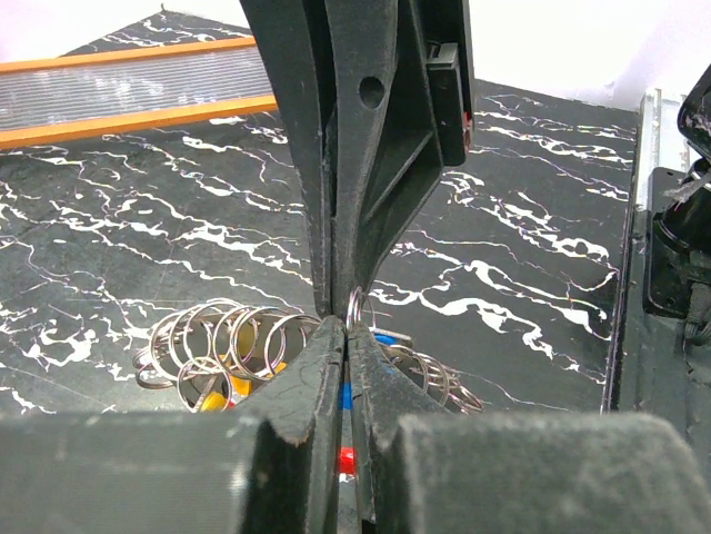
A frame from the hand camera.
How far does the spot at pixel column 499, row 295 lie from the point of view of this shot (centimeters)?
35.6 cm
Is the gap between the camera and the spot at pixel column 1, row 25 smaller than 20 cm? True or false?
False
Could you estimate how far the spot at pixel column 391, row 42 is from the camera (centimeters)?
13.8 cm
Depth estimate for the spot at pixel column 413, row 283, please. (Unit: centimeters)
36.2 cm
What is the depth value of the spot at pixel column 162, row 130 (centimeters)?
50.0 cm
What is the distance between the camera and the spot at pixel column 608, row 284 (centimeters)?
36.8 cm
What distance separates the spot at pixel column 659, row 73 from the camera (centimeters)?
58.6 cm
